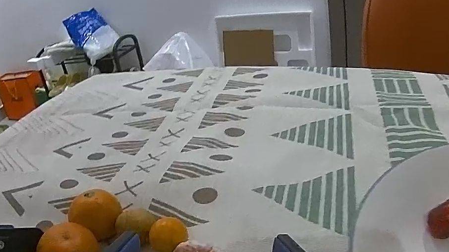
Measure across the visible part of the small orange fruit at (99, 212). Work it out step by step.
Actual size ≈ 3.4 cm
Endpoints: (75, 197), (115, 223)
Size in pixels = √((115 - 75)² + (223 - 197)²) = 48 px
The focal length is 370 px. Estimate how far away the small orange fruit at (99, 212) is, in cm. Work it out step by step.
Depth = focal length × actual size / size in pixels = 370 × 3.4 / 48 = 26.2 cm
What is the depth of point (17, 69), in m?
2.422
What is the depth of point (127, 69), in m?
2.000
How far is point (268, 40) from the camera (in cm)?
164.0
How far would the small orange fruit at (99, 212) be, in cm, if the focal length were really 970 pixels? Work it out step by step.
Depth = focal length × actual size / size in pixels = 970 × 3.4 / 48 = 68.7 cm
